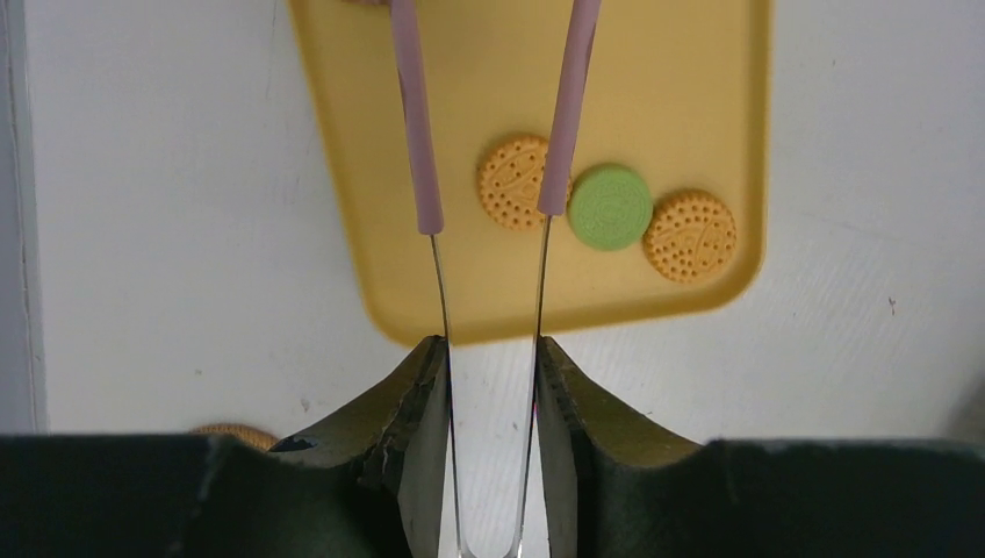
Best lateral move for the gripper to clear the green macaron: left.
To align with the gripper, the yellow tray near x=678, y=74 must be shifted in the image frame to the left.
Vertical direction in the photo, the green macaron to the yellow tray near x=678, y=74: up.
